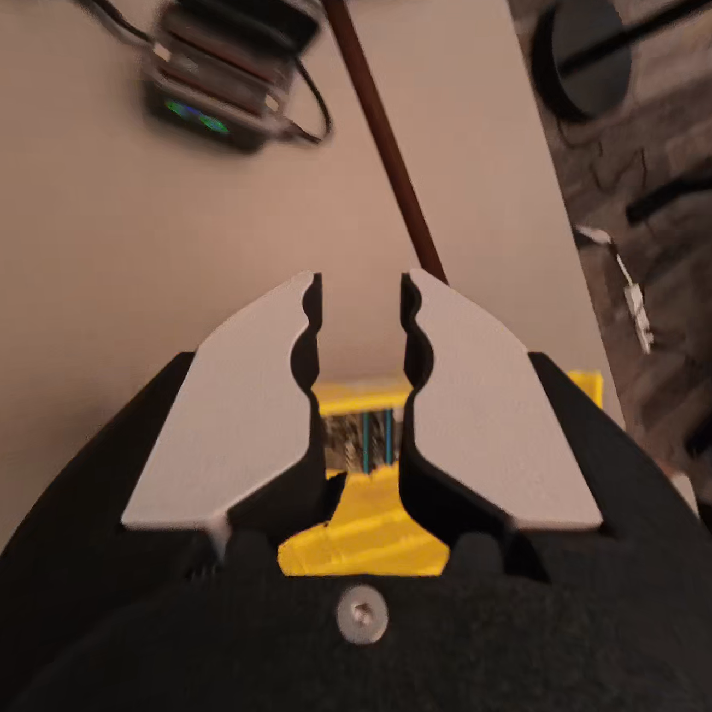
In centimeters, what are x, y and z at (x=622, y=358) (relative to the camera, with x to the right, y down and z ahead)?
(96.3, -0.4, 159.3)

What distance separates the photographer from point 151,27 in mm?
244

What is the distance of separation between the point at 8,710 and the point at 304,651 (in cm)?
3.1

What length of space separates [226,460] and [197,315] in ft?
0.76

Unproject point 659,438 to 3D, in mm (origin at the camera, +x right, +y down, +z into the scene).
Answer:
(1188, 306, 1760)

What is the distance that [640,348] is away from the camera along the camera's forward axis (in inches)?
64.34

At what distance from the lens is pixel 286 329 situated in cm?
10.2

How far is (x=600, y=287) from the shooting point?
1493mm

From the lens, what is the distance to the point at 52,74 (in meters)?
0.23

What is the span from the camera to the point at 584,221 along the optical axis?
1.42 metres

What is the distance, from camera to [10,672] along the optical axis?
5.3 centimetres

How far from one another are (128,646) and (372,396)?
0.637 feet

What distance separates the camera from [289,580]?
0.06 m

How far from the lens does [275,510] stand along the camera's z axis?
0.237 feet

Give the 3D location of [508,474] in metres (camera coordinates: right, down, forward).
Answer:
(0.024, 0.018, 0.072)
